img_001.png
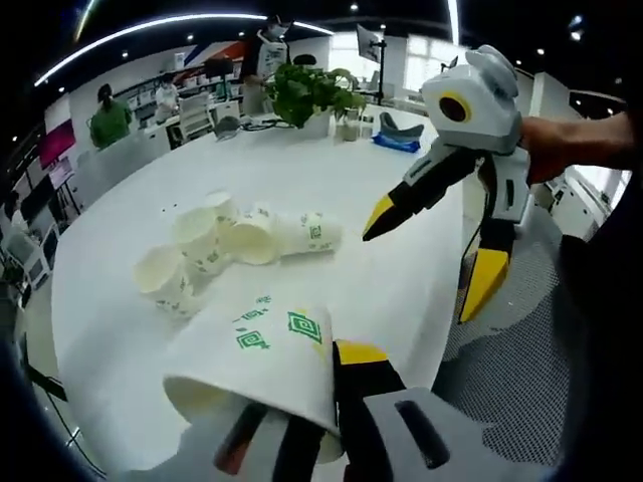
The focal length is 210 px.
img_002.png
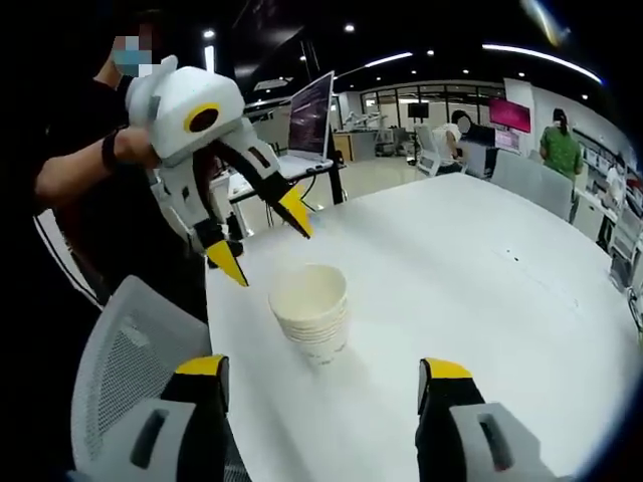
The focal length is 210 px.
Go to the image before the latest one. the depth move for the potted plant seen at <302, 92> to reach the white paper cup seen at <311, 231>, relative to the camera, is closer
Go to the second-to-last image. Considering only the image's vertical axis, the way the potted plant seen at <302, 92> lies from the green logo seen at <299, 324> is up.
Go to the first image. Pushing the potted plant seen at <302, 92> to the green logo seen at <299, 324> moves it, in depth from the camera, closer
